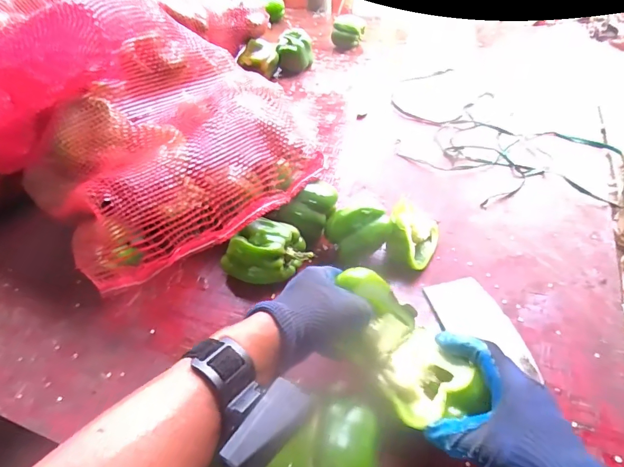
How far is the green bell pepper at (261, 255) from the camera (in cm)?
56.1
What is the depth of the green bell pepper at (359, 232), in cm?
57.0
